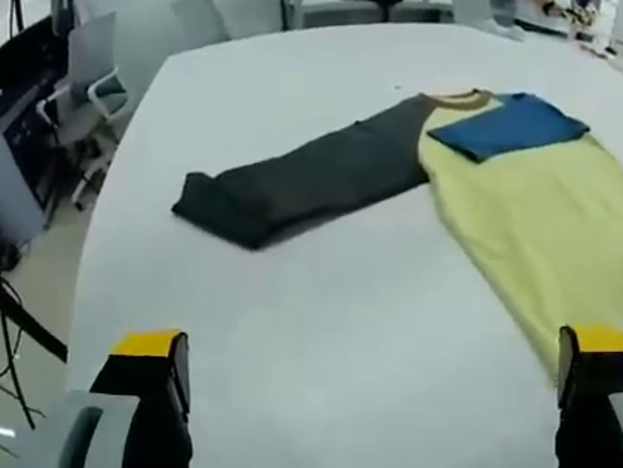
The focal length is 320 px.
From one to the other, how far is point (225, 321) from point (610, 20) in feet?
17.495

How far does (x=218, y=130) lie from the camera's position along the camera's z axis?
426mm

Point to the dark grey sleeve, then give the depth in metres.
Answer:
(303, 181), 0.321 metres

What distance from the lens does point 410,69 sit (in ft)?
1.824

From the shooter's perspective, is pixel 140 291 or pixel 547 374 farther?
pixel 140 291

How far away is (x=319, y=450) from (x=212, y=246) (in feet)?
0.624

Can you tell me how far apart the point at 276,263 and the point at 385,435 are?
0.157m

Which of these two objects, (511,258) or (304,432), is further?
(511,258)

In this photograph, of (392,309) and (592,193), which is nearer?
(392,309)

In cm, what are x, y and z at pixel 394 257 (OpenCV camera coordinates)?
(6.7, 2.0, 25.3)

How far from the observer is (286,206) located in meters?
0.295

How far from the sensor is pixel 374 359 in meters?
0.197

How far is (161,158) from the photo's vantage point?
1.284 ft

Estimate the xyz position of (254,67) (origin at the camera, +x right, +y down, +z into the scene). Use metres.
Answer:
(-0.140, -0.354, 0.620)

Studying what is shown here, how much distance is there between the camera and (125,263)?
27.4 centimetres

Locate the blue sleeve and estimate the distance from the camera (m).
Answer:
(507, 125), 0.371 m

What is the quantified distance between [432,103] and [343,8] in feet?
5.795

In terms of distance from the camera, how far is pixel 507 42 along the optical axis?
0.789 metres

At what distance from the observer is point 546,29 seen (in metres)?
1.002

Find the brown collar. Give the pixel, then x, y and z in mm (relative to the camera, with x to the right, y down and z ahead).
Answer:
(455,99), at (229, -218, 441)
